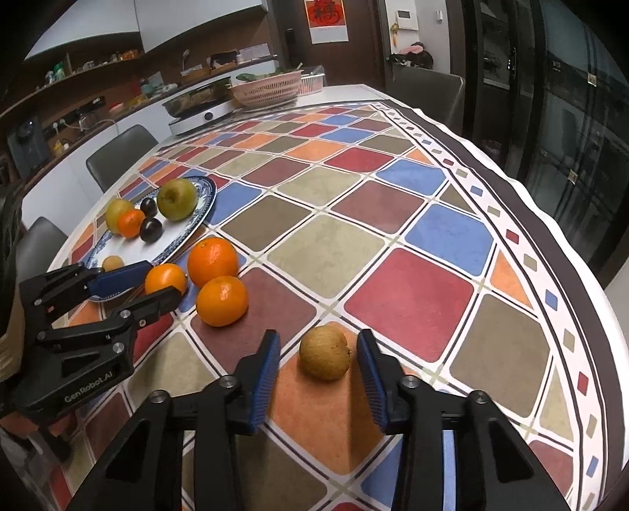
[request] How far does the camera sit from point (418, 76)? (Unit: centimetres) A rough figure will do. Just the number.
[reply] 49
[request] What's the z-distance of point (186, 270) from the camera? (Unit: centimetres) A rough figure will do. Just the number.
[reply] 19
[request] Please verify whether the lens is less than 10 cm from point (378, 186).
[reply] no
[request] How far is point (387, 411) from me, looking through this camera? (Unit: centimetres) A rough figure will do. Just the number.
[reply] 7
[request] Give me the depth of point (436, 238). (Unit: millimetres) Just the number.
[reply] 174
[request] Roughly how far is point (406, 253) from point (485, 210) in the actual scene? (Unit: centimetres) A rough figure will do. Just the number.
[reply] 11
